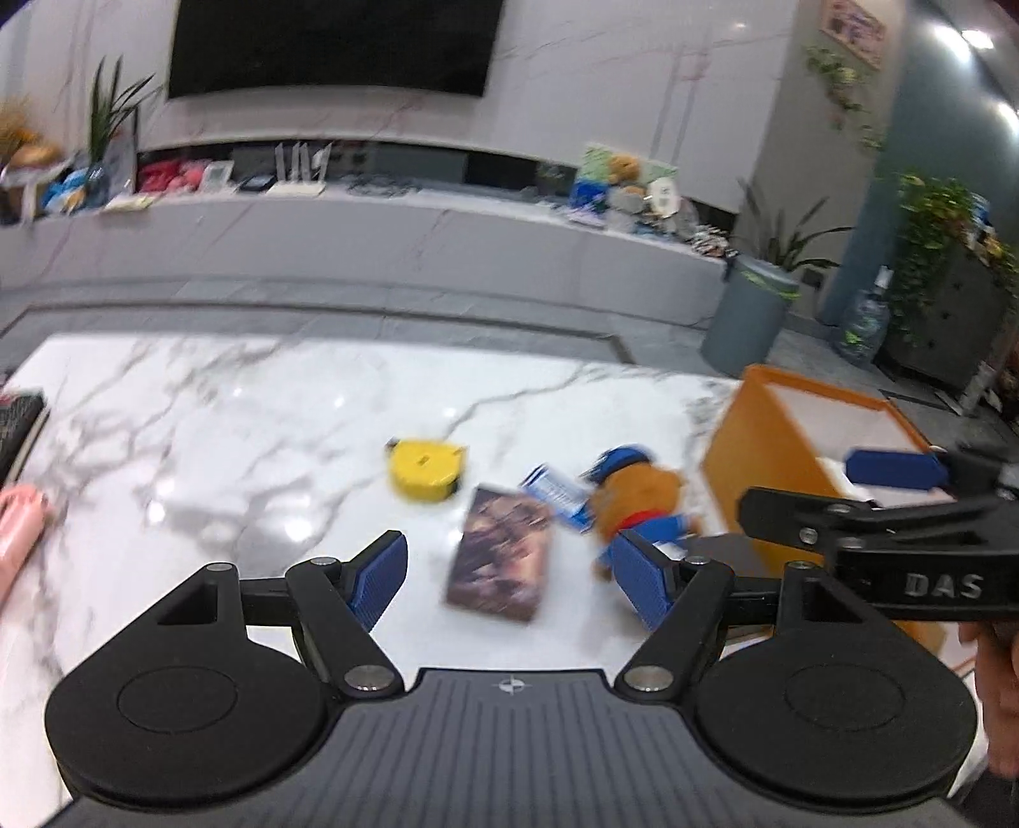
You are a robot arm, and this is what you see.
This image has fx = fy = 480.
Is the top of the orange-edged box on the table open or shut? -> It is open
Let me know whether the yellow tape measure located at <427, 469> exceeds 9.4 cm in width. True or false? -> False.
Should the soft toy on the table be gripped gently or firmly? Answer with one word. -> Gently
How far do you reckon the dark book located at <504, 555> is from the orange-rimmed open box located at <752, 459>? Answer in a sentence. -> The distance of the dark book located at <504, 555> from the orange-rimmed open box located at <752, 459> is about 20.7 cm.
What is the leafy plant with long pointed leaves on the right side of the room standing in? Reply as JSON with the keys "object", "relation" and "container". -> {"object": "plant with long pointed leaves", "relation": "in", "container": "tall grey pot"}
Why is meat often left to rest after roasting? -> So it keeps its juices
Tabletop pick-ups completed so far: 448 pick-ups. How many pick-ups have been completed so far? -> 448 pick-ups
